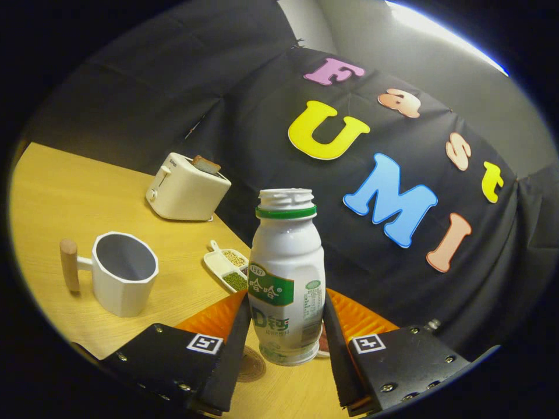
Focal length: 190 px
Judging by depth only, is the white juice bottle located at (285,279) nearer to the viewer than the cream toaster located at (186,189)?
yes

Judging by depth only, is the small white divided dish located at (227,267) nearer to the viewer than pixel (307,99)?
yes

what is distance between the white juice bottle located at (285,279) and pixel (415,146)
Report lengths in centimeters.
94.3 centimeters

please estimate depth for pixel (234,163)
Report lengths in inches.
38.1 inches

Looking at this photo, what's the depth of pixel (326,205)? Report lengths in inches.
30.5 inches

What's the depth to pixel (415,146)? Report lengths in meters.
0.684 meters

